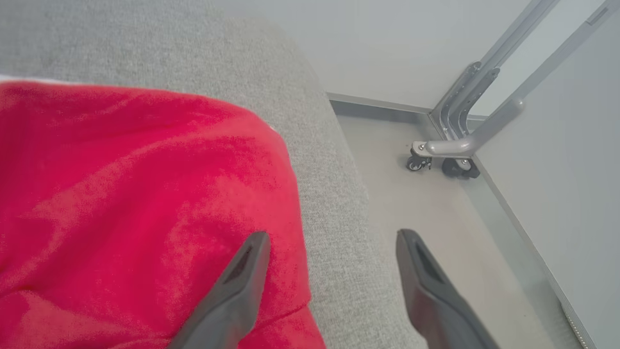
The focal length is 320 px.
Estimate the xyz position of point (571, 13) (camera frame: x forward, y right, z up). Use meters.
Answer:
(0.641, 0.533, 0.331)

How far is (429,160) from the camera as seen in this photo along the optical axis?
749 mm

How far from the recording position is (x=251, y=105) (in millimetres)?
194

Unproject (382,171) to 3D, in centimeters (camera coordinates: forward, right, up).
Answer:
(70.5, 16.1, 0.6)

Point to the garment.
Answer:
[77,224]

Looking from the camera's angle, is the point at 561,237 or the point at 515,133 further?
the point at 515,133

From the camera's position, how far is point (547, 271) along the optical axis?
0.561 m

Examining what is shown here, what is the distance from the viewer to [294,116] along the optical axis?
8.11 inches

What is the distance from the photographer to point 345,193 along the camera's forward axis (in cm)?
18.0

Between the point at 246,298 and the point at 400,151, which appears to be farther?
the point at 400,151

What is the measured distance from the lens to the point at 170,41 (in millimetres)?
201

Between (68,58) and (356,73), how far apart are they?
0.613 metres

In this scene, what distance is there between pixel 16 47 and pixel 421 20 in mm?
647

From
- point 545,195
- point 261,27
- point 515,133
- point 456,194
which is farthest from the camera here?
point 456,194

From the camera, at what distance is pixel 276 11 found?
1.859 ft

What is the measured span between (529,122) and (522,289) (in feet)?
1.167

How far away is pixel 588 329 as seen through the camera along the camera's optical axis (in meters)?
0.484

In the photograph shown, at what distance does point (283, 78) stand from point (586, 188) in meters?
0.595
